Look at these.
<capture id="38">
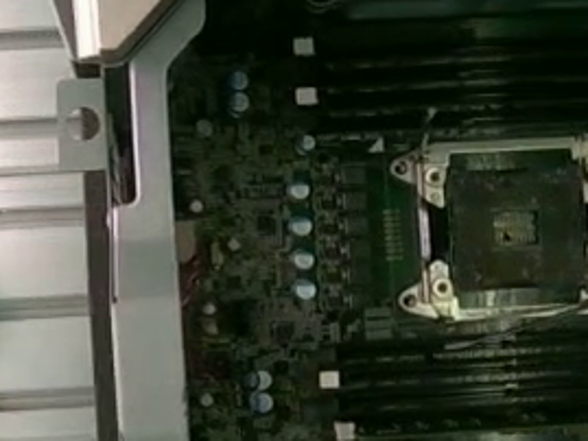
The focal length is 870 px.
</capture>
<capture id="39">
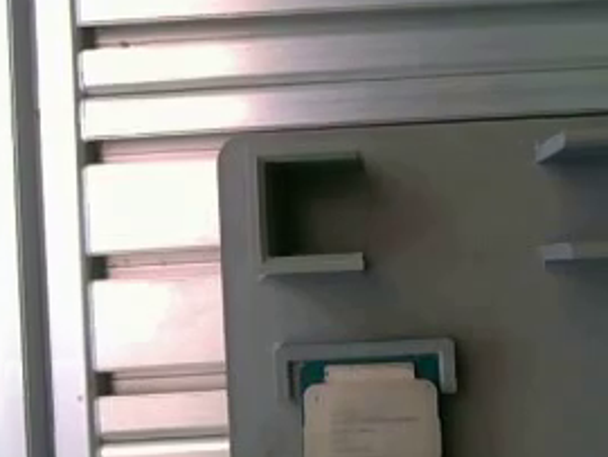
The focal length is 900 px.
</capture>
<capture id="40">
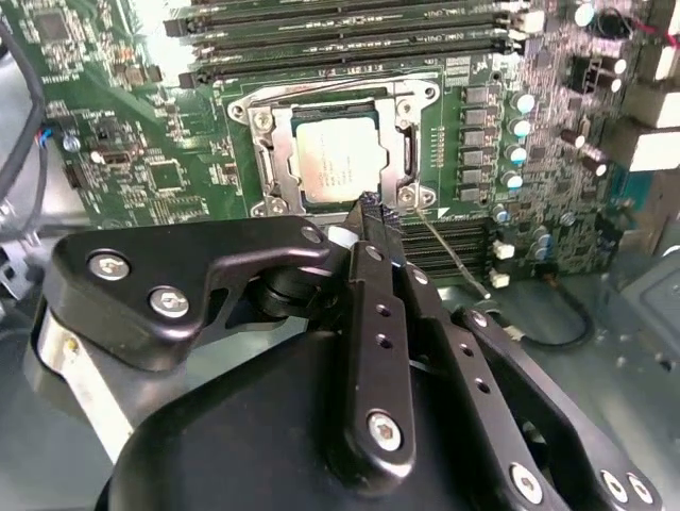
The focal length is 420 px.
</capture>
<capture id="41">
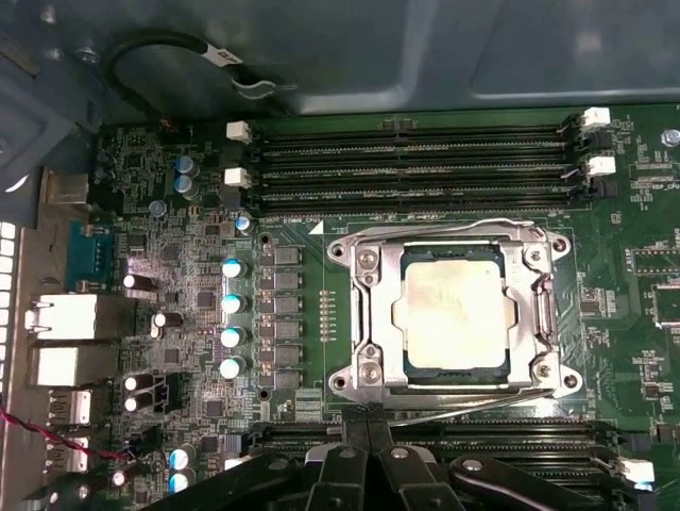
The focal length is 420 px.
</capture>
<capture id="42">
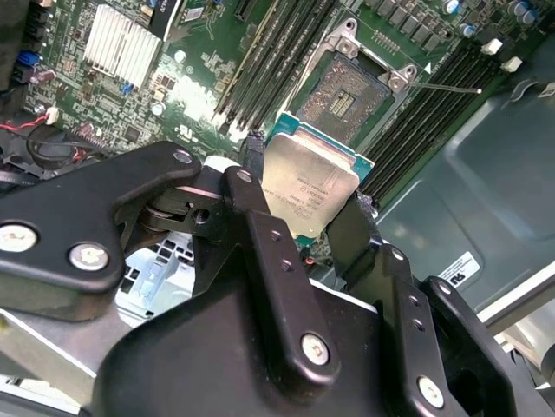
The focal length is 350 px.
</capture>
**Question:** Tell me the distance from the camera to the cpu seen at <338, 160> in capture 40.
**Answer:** 21.2 cm

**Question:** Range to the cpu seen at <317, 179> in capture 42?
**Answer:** 14.4 cm

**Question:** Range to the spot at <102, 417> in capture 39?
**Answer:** 31.0 cm

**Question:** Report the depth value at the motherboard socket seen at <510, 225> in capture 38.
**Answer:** 38.1 cm

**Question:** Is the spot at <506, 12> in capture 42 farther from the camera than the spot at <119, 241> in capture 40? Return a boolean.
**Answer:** true

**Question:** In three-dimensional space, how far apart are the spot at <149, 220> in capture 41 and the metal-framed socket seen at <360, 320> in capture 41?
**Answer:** 10.6 cm

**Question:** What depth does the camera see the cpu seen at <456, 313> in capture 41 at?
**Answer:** 16.9 cm

